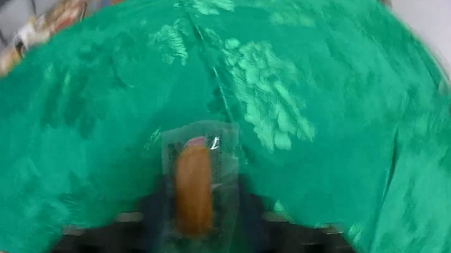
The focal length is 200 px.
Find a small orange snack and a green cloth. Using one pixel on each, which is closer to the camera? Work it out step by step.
Small orange snack: pixel (194, 197), depth ≈ 10.2 cm
Green cloth: pixel (338, 102), depth ≈ 14.1 cm
Comparison: 10.2 < 14.1
Closer: small orange snack
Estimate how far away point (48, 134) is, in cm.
17.4
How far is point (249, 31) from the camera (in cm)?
19.6
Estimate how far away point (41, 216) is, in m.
0.13
